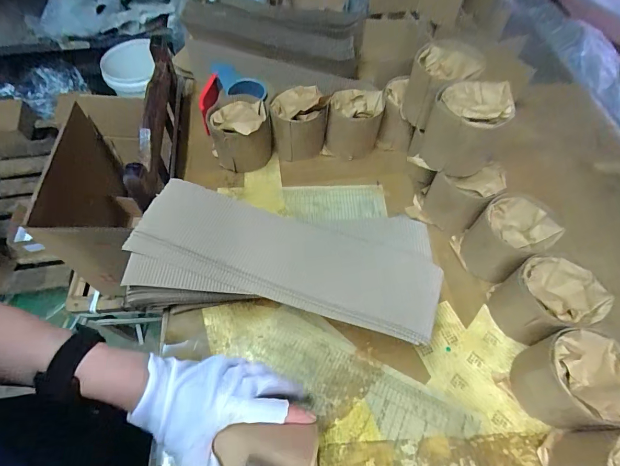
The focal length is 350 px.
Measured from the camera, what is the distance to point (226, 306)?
511 millimetres

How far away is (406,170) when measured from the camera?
62.1 cm

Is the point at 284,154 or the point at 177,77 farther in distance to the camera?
the point at 177,77

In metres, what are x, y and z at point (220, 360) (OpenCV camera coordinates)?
(-0.098, 0.140, 0.381)

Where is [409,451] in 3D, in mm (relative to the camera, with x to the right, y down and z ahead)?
(118, 258, 410)

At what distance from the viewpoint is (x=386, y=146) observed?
66.4cm

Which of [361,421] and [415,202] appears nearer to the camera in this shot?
[361,421]

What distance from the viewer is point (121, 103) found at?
0.821m

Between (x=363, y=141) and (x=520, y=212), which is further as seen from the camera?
(x=363, y=141)

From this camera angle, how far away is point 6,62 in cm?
185.5

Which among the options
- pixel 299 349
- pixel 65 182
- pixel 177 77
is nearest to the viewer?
pixel 299 349

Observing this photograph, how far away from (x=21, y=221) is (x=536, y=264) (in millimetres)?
1822

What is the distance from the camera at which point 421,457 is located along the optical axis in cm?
40.6

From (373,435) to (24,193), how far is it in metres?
1.788

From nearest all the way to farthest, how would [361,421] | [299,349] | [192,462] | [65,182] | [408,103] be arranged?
[192,462], [361,421], [299,349], [408,103], [65,182]

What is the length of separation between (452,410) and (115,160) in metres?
1.011

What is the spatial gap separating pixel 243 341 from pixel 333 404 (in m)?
0.146

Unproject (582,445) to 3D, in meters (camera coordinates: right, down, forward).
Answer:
(0.320, 0.249, 0.407)

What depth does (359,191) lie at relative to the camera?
2.042ft

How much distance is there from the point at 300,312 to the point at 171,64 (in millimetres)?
620

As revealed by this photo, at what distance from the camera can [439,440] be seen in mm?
416

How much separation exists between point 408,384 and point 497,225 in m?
0.249

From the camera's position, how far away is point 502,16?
77.3cm
